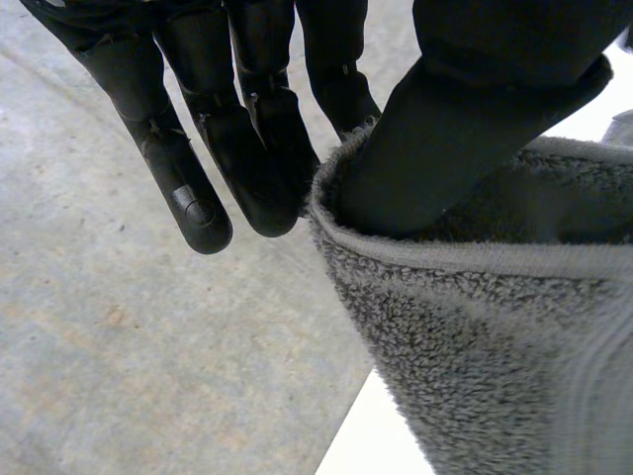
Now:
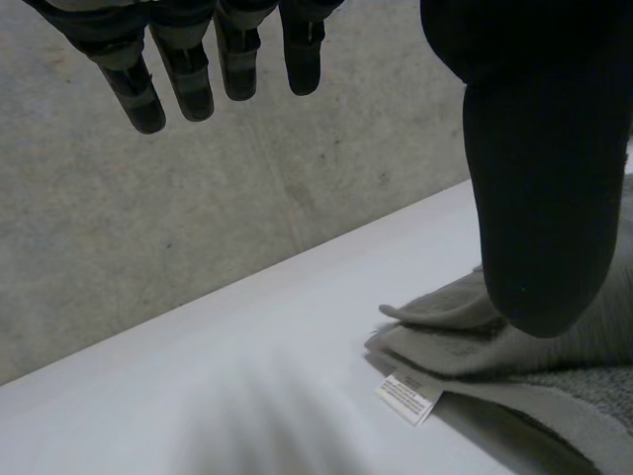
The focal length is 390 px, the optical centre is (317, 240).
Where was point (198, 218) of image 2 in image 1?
[300, 357]
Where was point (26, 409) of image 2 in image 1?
out of view
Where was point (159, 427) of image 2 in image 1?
out of view
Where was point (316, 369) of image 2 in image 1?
out of view
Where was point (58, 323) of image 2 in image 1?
out of view
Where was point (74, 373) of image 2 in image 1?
out of view
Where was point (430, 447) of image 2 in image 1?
out of view
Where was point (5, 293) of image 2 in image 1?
out of view
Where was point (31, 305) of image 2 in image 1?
out of view
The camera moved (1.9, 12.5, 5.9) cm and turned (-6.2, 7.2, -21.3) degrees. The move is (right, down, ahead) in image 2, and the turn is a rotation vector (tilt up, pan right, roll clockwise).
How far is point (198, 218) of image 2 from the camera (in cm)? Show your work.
Same point in image 1: (300, 357)
Lens distortion: small
Without the rotation = (300, 357) rotated by (6.2, -7.2, 21.3) degrees = (219, 292)
Shift in y = 292 - 218 = 74 px
Pixels from centre = 292 - 240 = 52 px
Depth = (focal length × move down - pixels from centre × move ahead) / shift = (390 × 12.5 - 52 × 5.9) / 74 = (4875 - 306.8) / 74 = 4568.2 / 74 = 61.7 cm
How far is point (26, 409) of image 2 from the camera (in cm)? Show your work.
Same point in image 1: out of view, so can't triangulate
Depth ≈ 46.5 cm
